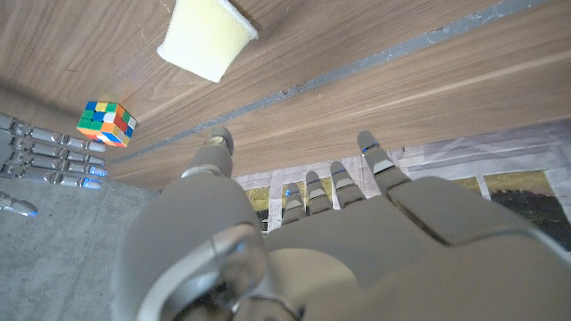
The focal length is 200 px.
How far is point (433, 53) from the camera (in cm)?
24.6
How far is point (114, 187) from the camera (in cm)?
80.7
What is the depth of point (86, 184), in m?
0.36
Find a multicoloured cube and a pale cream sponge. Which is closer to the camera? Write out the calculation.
Multicoloured cube: at (105, 124), depth ≈ 35.3 cm
Pale cream sponge: at (211, 31), depth ≈ 22.4 cm
Comparison: 22.4 < 35.3
Closer: pale cream sponge
